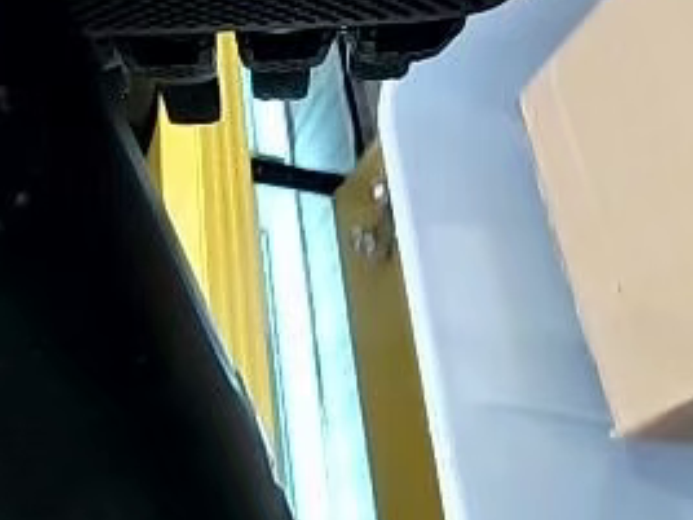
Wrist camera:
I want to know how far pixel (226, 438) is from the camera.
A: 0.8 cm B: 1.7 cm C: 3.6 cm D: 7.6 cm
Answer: D: 7.6 cm
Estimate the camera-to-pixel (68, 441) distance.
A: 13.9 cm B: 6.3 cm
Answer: B: 6.3 cm
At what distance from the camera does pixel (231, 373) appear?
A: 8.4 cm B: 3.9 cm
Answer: A: 8.4 cm
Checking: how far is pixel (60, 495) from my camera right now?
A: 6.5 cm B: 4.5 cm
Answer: A: 6.5 cm
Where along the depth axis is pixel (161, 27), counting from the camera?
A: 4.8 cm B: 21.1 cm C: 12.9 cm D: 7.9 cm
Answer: D: 7.9 cm
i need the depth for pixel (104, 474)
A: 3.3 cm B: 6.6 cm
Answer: B: 6.6 cm
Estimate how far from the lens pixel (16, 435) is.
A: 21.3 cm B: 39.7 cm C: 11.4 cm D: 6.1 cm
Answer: D: 6.1 cm
